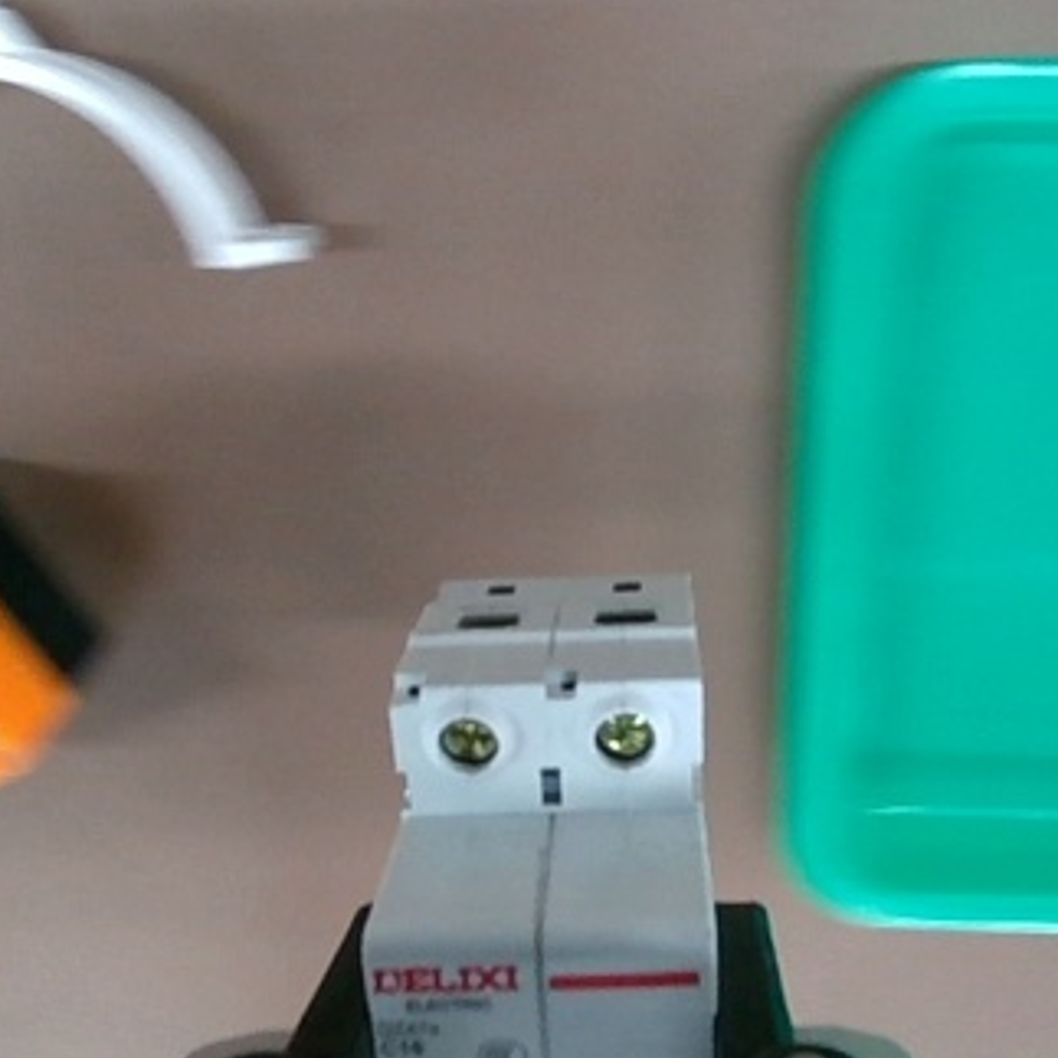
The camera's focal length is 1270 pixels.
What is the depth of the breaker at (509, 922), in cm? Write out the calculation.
True span ≈ 3.6 cm
Edge pixels: (368, 931), (712, 911)
Span in pixels = √((712 - 368)² + (931 - 911)²) = 345 px
Depth = focal length · true span / span in pixels = 1270 · 3.6 / 345 = 13.3 cm
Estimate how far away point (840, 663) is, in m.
0.370
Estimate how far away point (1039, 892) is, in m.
0.403
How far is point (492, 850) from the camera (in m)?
0.144
